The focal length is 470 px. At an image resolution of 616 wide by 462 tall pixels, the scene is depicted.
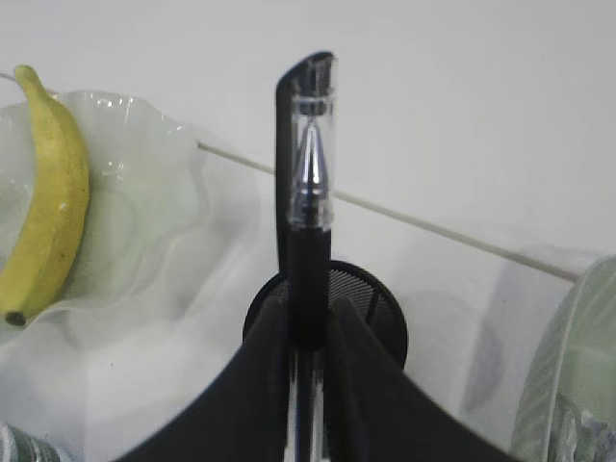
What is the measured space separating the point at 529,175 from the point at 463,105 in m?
0.10

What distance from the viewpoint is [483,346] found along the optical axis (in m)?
0.33

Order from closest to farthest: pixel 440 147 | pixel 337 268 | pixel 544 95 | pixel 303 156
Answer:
pixel 303 156 → pixel 337 268 → pixel 440 147 → pixel 544 95

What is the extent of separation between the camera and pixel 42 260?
0.33 m

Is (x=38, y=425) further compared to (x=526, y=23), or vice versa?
(x=526, y=23)

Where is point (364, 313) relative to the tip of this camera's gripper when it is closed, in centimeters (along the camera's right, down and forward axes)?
(3.2, 3.1, 14.5)

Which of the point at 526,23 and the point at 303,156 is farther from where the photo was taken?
the point at 526,23

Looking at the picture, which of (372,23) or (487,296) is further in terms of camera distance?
(372,23)

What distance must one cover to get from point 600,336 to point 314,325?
0.29m

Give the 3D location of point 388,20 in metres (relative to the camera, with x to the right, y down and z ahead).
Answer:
(0.092, -0.225, 0.558)

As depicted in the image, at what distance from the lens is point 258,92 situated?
1.615 feet

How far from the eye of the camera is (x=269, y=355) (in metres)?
0.09

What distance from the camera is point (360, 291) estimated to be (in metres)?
0.26

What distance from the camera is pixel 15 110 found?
1.305 ft

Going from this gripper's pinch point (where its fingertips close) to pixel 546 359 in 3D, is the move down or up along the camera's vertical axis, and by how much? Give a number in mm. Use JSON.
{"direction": "down", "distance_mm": 55}

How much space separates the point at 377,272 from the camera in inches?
14.56

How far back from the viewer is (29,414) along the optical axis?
31.4 centimetres

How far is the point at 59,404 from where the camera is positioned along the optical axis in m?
0.32

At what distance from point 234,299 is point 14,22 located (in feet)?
1.55

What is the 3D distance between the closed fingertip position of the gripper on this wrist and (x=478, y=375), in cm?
24.8

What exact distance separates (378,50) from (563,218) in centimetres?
26.4

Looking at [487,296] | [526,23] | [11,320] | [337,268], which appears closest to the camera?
[337,268]

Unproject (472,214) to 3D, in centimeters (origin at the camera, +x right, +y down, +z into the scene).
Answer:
(13.7, 0.1, 39.9)

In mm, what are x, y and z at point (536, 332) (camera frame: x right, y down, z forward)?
(162, 85, 339)

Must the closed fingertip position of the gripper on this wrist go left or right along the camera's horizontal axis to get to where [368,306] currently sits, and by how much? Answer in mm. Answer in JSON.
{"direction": "right", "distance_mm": 33}

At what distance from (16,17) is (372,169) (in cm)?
48.2

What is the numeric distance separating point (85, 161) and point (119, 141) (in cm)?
3.3
